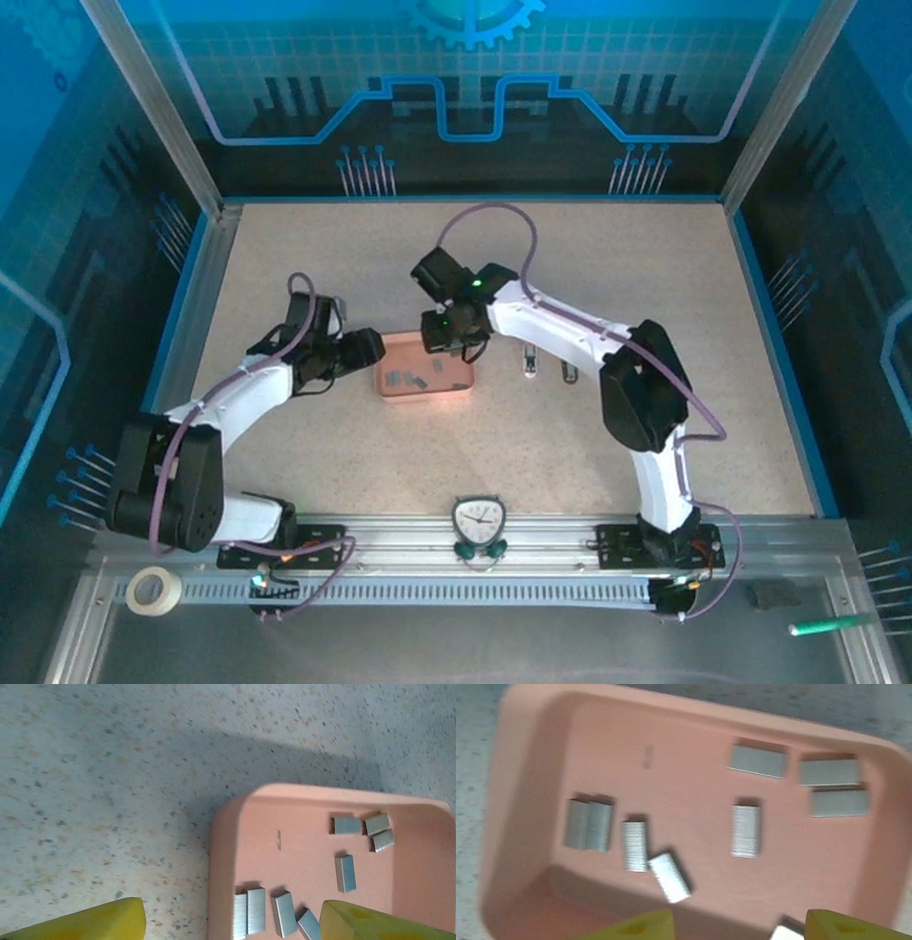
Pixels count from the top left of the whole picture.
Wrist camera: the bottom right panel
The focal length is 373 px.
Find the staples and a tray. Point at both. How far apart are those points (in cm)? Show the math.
Staples: at (745, 830), depth ≈ 19.0 cm
Tray: at (533, 749), depth ≈ 19.2 cm
Difference across the image ≈ 11.8 cm
Depth difference = 19.2 - 19.0 = 0.2 cm
Total distance = √(difference across the image² + depth difference²) = √(11.8² + 0.2²) = 11.8 cm
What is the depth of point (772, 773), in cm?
18.2
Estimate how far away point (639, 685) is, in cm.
19.3
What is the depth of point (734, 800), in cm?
18.9
